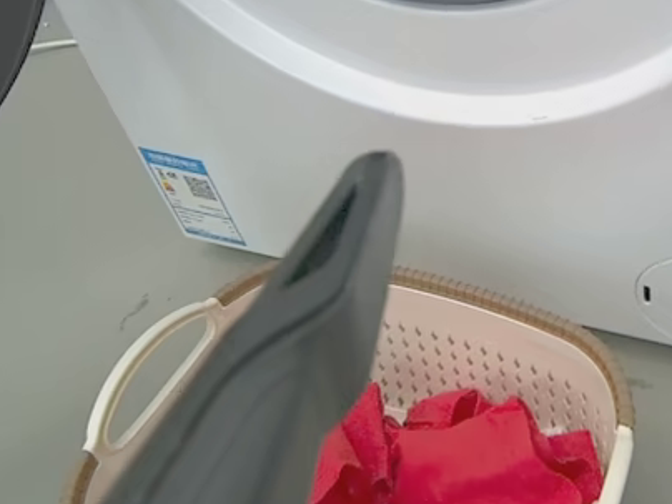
Depth reading at pixel (518, 290)? Give it in metres. Round it. Digits only.
0.65
Give the depth of pixel (193, 197) relative to the camera. Give it in metres. Round it. Digits only.
0.77
How distant is pixel (539, 385) from pixel (518, 290)? Give it in metres. Round it. Digits only.
0.11
